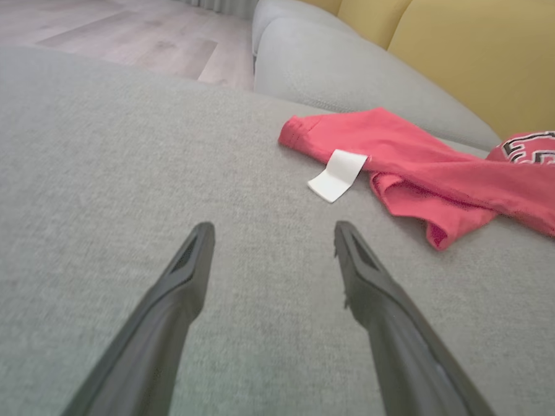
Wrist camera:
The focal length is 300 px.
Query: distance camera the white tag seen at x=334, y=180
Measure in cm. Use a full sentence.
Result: The distance between the lens and the white tag seen at x=334, y=180 is 24 cm.
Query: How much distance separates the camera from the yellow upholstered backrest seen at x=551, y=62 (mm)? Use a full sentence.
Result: From where the picture was taken, the yellow upholstered backrest seen at x=551, y=62 is about 665 mm away.
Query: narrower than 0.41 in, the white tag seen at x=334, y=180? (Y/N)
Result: N
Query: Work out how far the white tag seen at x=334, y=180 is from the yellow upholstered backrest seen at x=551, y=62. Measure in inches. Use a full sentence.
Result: The yellow upholstered backrest seen at x=551, y=62 lies at a distance from the white tag seen at x=334, y=180 of about 31 in.
